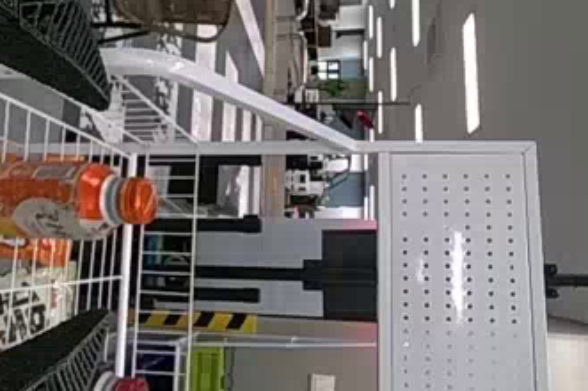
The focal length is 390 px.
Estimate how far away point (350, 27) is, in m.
10.036
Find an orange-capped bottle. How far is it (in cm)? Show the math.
Pixel: (64, 198)
Endpoints: (68, 162), (68, 237)
Span in pixels = 237 - 162 = 75 px
Physical span ≈ 5.8 cm
Depth = focal length · physical span / span in pixels = 390 · 5.8 / 75 = 30.2 cm
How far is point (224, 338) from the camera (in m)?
2.077
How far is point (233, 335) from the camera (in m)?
2.072
